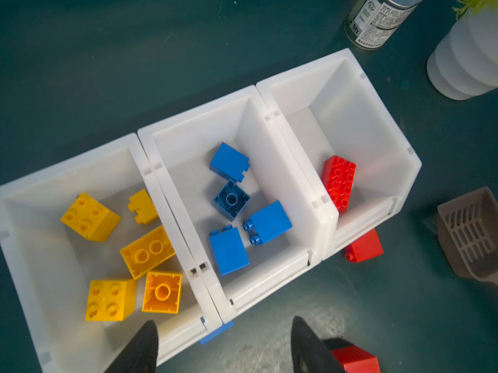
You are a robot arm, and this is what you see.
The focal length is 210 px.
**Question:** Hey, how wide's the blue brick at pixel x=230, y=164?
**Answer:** 1.5 in

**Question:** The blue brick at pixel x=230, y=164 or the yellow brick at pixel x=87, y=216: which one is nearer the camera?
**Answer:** the yellow brick

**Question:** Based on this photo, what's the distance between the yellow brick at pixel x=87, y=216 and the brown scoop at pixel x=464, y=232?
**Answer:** 18.3 in

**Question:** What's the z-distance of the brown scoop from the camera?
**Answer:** 11.5 in

